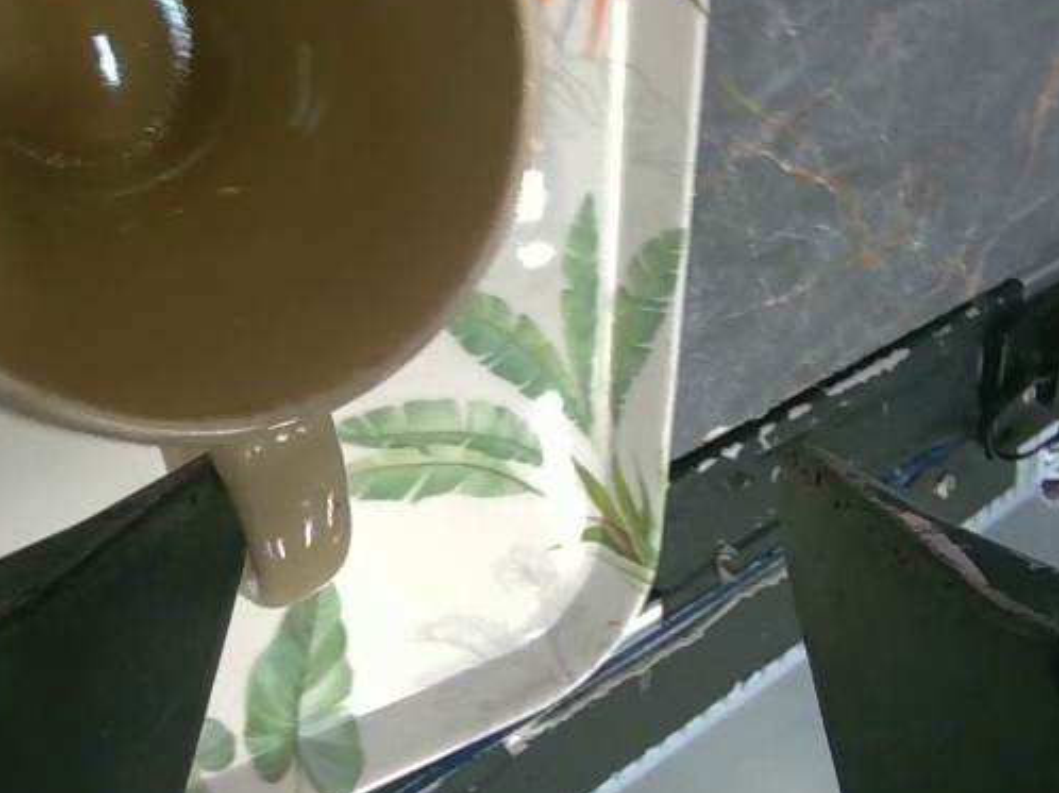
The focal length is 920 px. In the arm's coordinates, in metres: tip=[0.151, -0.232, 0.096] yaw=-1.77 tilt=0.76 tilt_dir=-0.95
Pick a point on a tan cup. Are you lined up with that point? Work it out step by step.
Tan cup: pixel (103, 90)
Going straight down, the gripper lands at: (318, 326)
Error right in the image: about -0.040 m
Error up in the image: about 0.056 m
Image right, in the arm's axes = (cos(yaw), sin(yaw)) = (cos(-1.77), sin(-1.77)) = (-0.198, -0.980)
Image up, in the arm's axes = (-sin(yaw), cos(yaw)) = (0.980, -0.198)
Move = error right * image right + error up * image up = -0.040 * (-0.198, -0.980) + 0.056 * (0.980, -0.198) = (0.063, 0.028) m
Goal = tip + move = (0.151, -0.232) + (0.063, 0.028) = (0.214, -0.204) m
Length of the move = sqrt(0.063^2 + 0.028^2) = 0.069 m
Lined up (within 0.02 m)? 0.069 >= 0.02, so no
